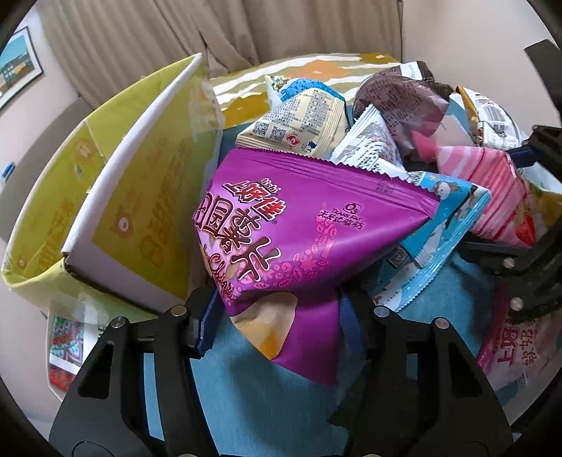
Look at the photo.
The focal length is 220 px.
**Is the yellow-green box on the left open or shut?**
It's open

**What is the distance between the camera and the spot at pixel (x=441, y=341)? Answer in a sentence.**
Seen from the camera, the spot at pixel (x=441, y=341) lies at a depth of 0.050m.

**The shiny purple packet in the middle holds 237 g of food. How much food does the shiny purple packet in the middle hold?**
The shiny purple packet holds 237 g of food.

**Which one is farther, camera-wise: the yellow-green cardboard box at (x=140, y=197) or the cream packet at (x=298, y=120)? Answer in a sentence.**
Seen from the camera, of the yellow-green cardboard box at (x=140, y=197) and the cream packet at (x=298, y=120) the further one is the cream packet.

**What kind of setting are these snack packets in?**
They are piled up on a blue surface indoors, with beige curtains in the background.

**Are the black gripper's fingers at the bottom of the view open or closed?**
Open, with a gap between them

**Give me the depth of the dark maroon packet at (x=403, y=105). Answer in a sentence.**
The z-distance from the camera to the dark maroon packet at (x=403, y=105) is 0.129m.

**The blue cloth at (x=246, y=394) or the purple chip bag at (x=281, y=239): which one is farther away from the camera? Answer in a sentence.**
Measured from the camera, the farther of the blue cloth at (x=246, y=394) and the purple chip bag at (x=281, y=239) is the blue cloth.

